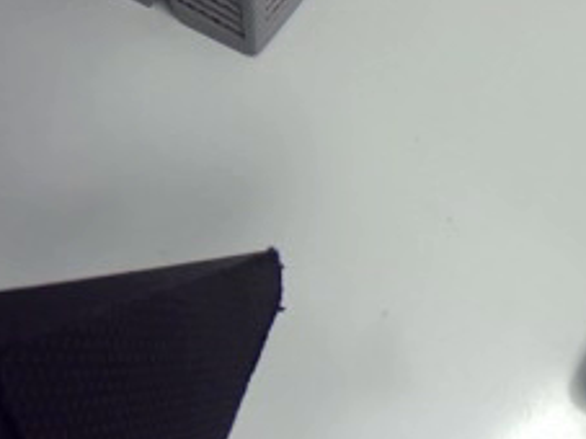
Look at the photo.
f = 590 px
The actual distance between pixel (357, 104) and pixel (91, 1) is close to 15.1 centimeters.
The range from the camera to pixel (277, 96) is 27.1 centimeters.
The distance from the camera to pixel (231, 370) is 9.5 centimeters.
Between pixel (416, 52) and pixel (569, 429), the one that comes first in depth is pixel (569, 429).
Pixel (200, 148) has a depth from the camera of 26.6 centimeters.
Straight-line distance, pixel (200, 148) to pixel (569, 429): 21.1 centimeters.
